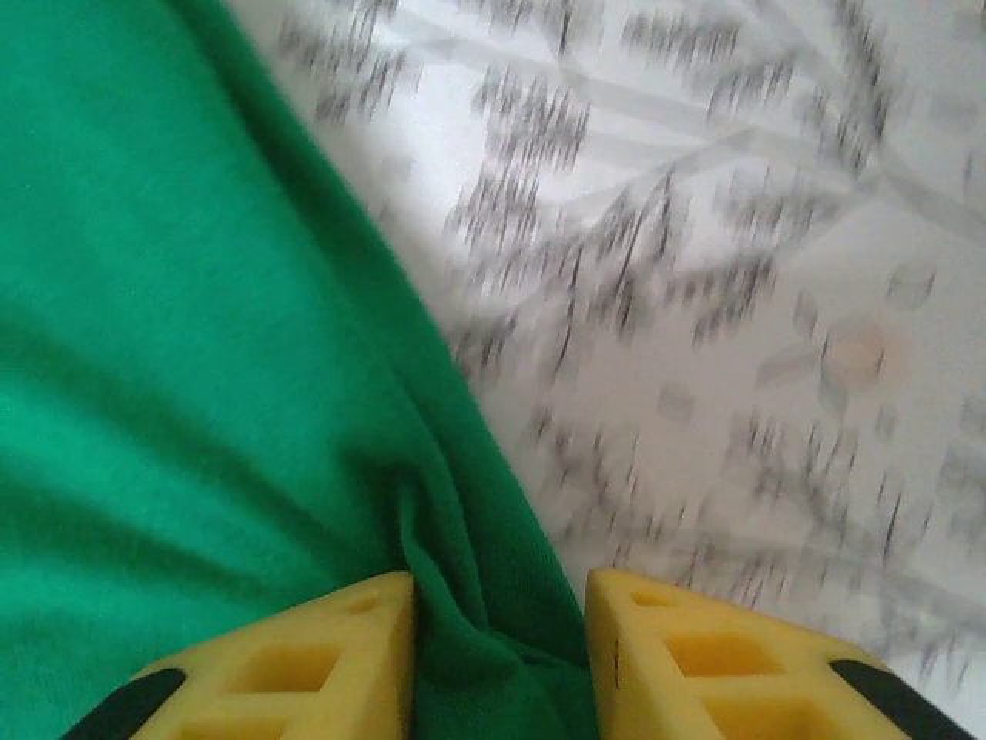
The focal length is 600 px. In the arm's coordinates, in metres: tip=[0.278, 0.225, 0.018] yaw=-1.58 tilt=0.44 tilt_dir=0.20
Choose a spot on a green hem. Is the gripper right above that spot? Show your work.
Green hem: at (493, 618)
Where the gripper would land: (505, 595)
Gap right in the image ≈ -0.002 m
Gap up in the image ≈ -0.004 m
Image right, in the arm's axes = (cos(yaw), sin(yaw)) = (cos(-1.58), sin(-1.58)) = (-0.009, -1.000)
Image up, in the arm's axes = (-sin(yaw), cos(yaw)) = (1.000, -0.009)
Move = gap right · image right + gap up · image up = -0.002 · (-0.009, -1.000) + (-0.004) · (1.000, -0.009) = (-0.004, 0.002) m
New position = tip + move = (0.278, 0.225) + (-0.004, 0.002) = (0.274, 0.227) m
Length of the move = √((-0.004)² + 0.002²) = 0.004 m
Lined up (within 0.02 m)? 0.004 < 0.02, so yes
